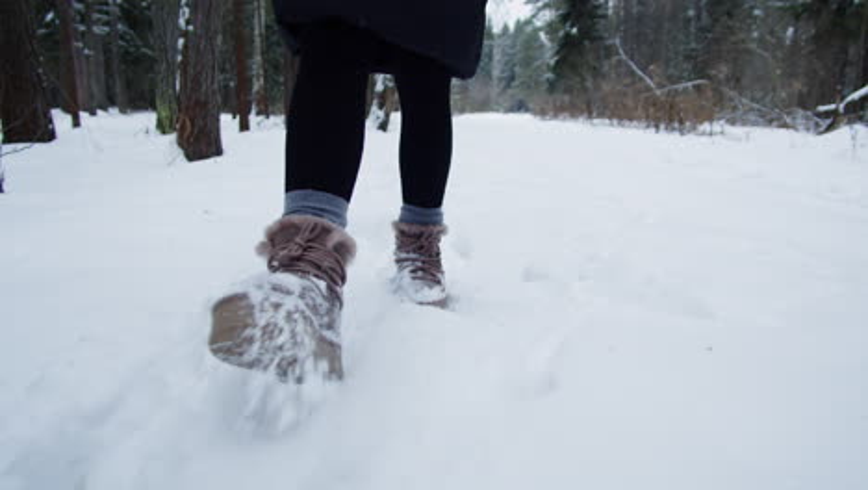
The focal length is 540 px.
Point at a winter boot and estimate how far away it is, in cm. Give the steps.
Location: (290, 303)
Edges: (258, 368), (327, 221)
Size in pixels = √((327 − 258)² + (368 − 221)²) = 162 px
Actual size ≈ 22.0 cm
Distance = focal length × actual size ÷ size in pixels = 540 × 22.0 ÷ 162 = 73.3 cm
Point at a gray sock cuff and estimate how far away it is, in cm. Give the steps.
Location: (316, 205)
Edges: (284, 199), (345, 212)
Size in pixels = √((345 − 284)² + (212 − 199)²) = 62 px
Actual size ≈ 10.0 cm
Distance = focal length × actual size ÷ size in pixels = 540 × 10.0 ÷ 62 = 87.1 cm
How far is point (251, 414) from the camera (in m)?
0.731
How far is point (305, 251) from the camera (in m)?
0.820
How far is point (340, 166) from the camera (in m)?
0.891
